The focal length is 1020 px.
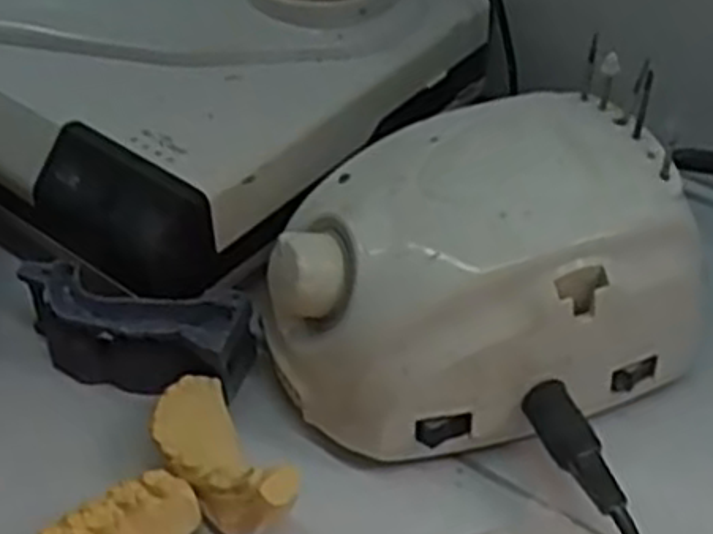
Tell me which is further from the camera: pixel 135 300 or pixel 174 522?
pixel 135 300

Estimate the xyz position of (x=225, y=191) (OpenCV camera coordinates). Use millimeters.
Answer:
(-46, -26, 357)

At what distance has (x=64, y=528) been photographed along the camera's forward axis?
30.0cm

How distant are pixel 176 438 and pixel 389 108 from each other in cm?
16.5

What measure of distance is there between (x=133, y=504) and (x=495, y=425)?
4.75 inches

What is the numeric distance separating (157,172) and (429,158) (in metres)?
0.096

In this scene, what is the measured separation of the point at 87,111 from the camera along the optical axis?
369 mm

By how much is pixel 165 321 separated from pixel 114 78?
0.099m

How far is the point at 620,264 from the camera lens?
32.7cm

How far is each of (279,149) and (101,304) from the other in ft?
0.277

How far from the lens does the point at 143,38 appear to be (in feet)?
1.305

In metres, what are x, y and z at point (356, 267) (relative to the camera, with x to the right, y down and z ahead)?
(0.000, 0.000, 0.330)

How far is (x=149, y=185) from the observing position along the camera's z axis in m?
0.355

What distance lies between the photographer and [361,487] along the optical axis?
34.6 centimetres

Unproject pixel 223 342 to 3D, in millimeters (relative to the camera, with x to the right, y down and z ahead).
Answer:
(-45, 26, 347)

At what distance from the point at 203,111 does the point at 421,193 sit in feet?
0.311

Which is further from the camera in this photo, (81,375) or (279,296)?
(81,375)

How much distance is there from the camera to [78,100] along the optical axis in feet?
1.227

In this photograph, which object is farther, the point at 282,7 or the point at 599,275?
the point at 282,7

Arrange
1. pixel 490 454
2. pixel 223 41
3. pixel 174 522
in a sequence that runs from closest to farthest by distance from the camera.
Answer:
1. pixel 174 522
2. pixel 490 454
3. pixel 223 41

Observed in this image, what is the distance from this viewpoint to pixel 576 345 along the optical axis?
33.5 cm

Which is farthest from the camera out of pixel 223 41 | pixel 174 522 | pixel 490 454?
pixel 223 41

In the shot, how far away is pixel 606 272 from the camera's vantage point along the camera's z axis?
32.6cm
